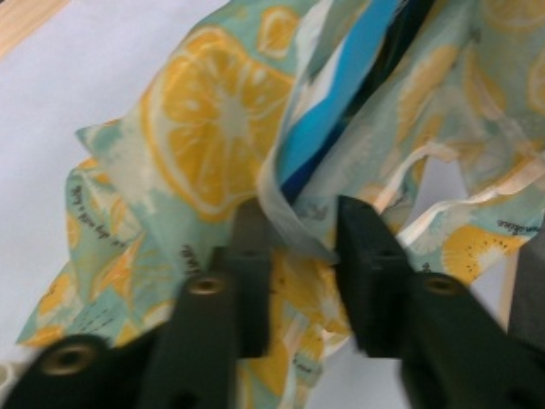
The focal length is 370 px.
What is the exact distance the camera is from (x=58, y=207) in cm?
29.1

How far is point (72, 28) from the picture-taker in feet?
1.198

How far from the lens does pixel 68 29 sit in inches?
14.32

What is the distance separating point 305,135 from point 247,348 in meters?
0.055

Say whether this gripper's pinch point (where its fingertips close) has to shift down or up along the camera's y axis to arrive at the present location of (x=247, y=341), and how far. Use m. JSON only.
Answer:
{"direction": "down", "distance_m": 0.022}

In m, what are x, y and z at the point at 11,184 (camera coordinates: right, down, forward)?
(-0.209, -0.016, 0.290)

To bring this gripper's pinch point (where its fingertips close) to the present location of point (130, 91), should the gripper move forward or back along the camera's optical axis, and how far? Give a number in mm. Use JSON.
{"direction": "forward", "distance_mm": 234}

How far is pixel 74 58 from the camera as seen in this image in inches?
13.79

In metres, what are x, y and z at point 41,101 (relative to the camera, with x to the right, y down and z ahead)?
(-0.206, -0.092, 0.326)

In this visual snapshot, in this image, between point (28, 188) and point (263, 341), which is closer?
point (263, 341)

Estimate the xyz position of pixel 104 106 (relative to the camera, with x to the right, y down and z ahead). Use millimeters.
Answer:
(-154, -90, 336)

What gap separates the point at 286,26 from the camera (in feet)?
0.343

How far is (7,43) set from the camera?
353mm

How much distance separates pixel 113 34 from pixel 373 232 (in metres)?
0.383

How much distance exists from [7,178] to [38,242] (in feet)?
0.208

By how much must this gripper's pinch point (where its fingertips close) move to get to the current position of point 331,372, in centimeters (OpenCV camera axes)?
(3.6, 11.8, 16.3)

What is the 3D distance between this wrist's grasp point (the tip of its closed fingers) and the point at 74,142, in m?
0.275

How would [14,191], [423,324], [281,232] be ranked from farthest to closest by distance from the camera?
[14,191]
[281,232]
[423,324]

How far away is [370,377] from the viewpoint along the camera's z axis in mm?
280

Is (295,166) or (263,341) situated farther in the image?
(295,166)

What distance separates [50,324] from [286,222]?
0.221 metres

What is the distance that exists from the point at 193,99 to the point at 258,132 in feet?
0.064

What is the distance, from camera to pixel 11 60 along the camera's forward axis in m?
0.337

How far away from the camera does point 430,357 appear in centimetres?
5.9

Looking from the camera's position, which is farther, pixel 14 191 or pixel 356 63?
pixel 14 191

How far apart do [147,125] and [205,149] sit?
0.054 ft

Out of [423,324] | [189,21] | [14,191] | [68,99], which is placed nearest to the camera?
[423,324]
